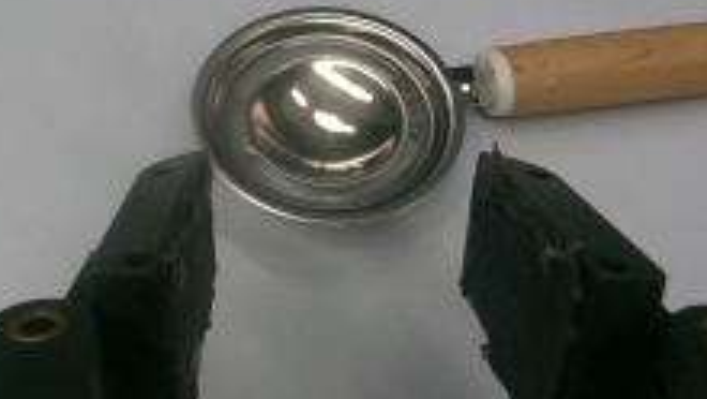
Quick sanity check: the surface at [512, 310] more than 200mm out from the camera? No.
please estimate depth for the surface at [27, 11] Roughly 213mm.
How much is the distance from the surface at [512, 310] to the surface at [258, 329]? Roughly 95mm.
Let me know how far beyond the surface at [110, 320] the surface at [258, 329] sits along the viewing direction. Roughly 100mm.
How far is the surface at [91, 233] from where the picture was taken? Roughly 180mm.
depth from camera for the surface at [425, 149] Roughly 187mm.
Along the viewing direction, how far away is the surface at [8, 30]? Roughly 209mm.
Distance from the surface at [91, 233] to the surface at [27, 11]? Roughly 85mm.
